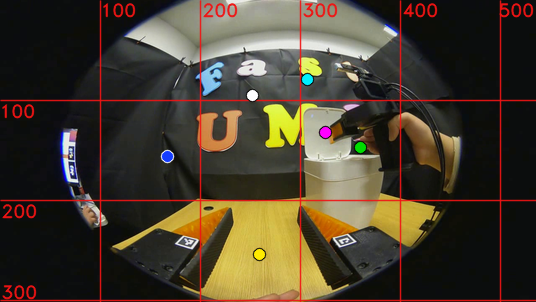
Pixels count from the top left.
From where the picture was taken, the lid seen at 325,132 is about 40.1cm away.
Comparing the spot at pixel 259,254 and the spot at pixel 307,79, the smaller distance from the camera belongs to the spot at pixel 259,254.
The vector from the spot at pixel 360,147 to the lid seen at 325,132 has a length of 46.2cm.
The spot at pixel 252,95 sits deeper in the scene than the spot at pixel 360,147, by 10.0cm.
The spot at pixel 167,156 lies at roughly 65.9cm from the camera.
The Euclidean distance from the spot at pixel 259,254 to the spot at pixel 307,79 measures 109.7cm.
